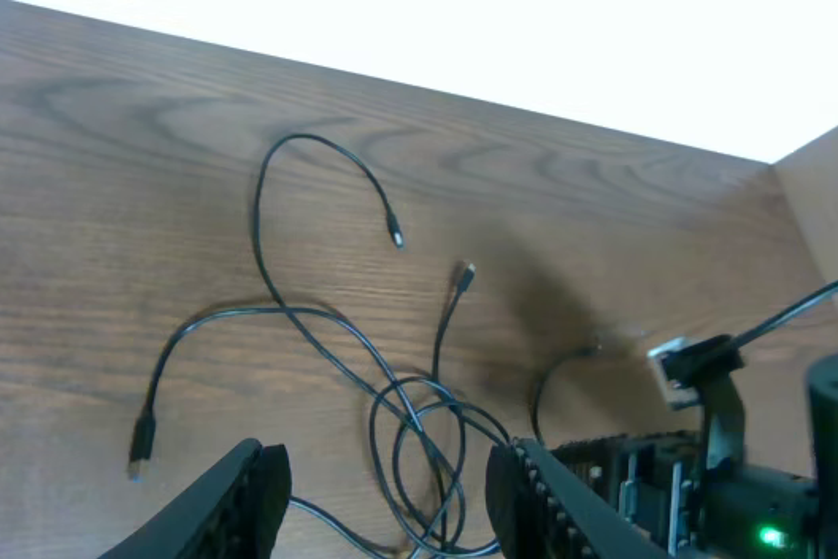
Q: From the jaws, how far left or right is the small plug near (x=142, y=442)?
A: 17.2 cm to the left.
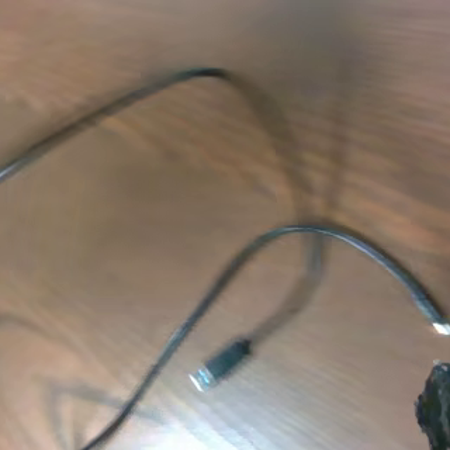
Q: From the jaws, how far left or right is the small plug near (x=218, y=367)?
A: 2.5 cm to the right.
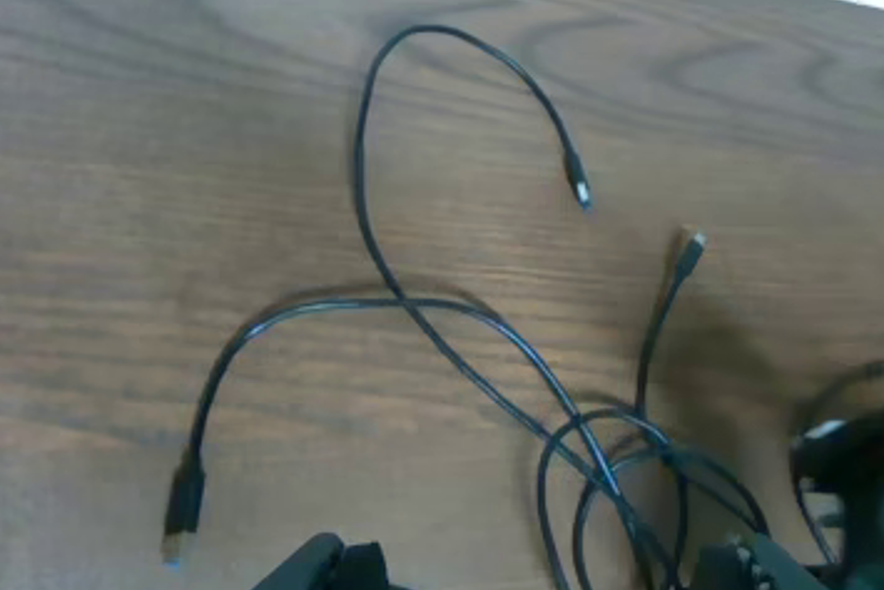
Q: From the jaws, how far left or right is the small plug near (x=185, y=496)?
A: 16.0 cm to the left.
